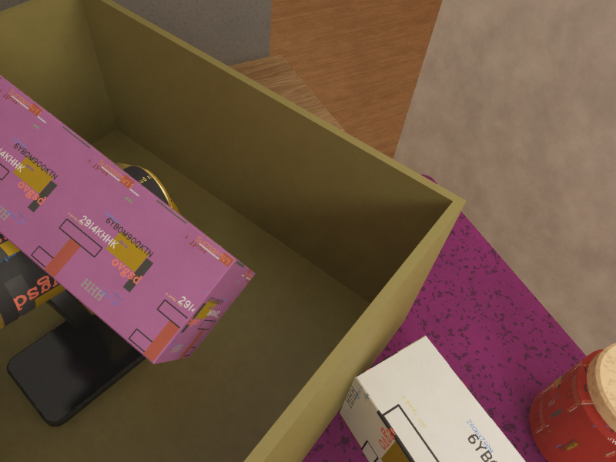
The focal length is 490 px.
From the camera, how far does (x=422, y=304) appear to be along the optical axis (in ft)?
1.550

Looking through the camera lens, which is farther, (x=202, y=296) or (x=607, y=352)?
(x=607, y=352)

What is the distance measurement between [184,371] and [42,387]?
0.350ft

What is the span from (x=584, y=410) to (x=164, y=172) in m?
0.445

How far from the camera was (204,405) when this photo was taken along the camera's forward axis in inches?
15.47

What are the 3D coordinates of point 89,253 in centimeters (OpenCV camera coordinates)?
(-12.4, 1.3, 27.9)

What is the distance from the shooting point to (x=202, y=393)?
0.399 metres

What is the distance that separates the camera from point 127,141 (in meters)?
0.568

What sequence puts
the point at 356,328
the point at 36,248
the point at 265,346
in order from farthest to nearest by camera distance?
the point at 265,346, the point at 36,248, the point at 356,328

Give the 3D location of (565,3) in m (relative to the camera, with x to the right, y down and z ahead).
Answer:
(0.329, -0.291, 0.629)

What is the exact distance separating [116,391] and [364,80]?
1.631 meters

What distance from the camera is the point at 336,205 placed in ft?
1.330

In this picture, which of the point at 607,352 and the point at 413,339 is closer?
the point at 607,352

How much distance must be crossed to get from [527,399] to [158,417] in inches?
12.12

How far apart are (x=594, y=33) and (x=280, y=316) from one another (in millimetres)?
524

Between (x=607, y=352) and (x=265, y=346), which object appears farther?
(x=265, y=346)

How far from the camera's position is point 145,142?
0.553 m

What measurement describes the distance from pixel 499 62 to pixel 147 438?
69.7cm

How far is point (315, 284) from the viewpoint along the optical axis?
47.2 cm

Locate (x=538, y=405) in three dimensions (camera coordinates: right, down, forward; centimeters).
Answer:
(18.7, 14.1, 39.8)

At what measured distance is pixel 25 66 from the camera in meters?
0.449

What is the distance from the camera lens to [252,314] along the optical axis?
0.446 m

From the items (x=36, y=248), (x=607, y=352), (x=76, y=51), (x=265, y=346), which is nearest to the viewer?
(x=36, y=248)
